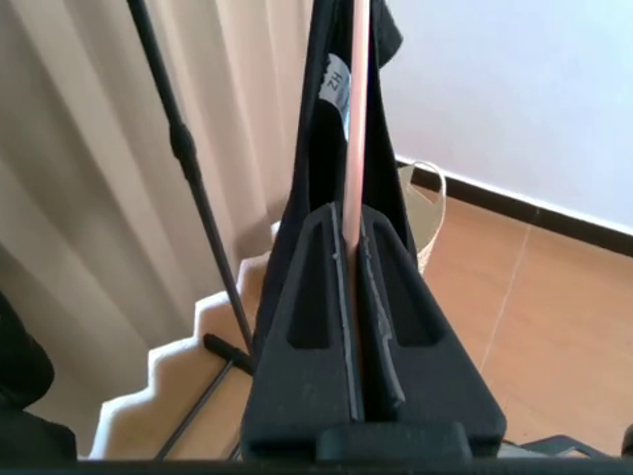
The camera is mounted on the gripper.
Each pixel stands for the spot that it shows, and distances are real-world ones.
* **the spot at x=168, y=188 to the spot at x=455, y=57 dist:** 36in
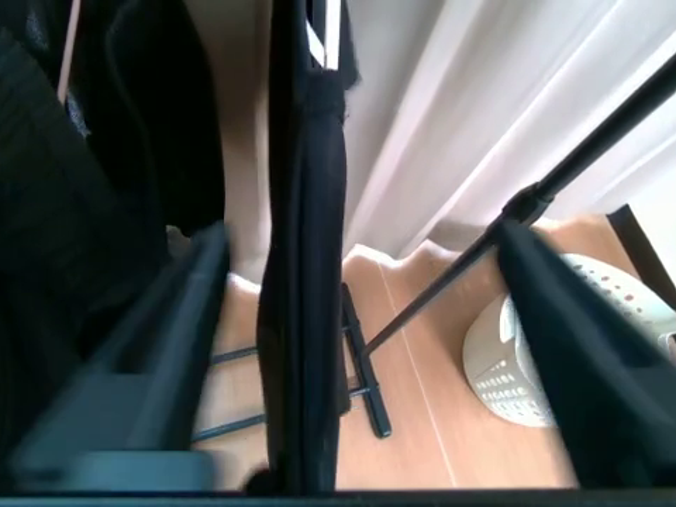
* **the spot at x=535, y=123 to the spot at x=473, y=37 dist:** 11in
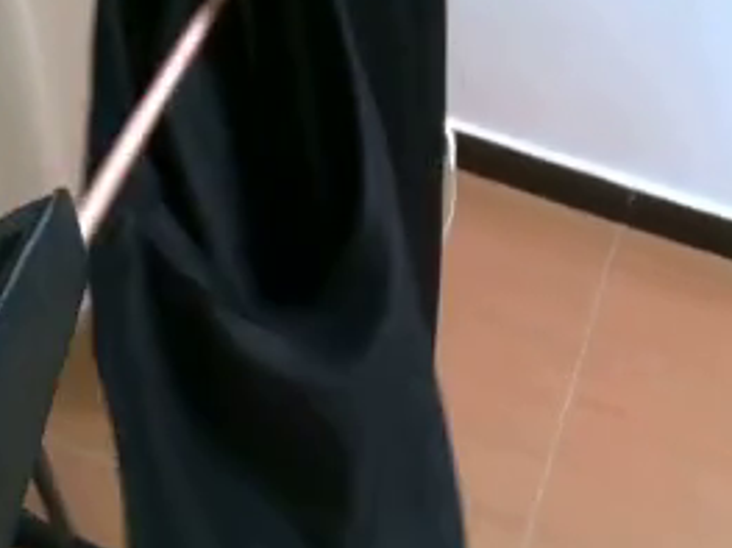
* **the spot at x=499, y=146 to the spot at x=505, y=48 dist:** 8in
